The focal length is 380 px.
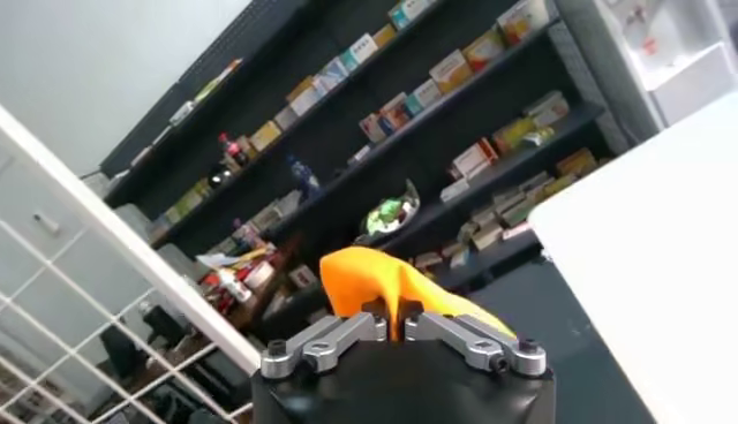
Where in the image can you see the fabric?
[381,280]

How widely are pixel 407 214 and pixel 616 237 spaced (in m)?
1.289

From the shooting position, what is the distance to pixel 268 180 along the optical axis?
1.995 meters

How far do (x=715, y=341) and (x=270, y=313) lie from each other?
2076 millimetres

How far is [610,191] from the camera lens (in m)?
0.488

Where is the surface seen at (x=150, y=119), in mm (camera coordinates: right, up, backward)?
(-1116, 484, -1888)

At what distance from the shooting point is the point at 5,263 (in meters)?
2.223

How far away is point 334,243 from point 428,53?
1.054 meters

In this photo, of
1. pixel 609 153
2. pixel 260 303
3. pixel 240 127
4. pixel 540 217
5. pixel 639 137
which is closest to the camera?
pixel 540 217

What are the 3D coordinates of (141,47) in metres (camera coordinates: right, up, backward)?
(-1.089, 0.789, -1.766)

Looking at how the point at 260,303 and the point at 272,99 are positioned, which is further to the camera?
the point at 272,99

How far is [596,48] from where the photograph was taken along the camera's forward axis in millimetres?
1362

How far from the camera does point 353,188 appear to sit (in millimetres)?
1941

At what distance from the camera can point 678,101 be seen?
4.399 feet

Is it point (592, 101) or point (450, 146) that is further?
point (450, 146)

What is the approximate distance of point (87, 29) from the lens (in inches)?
68.88

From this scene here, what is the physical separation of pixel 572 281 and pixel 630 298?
0.221 ft

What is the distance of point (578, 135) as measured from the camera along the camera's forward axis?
1612 mm
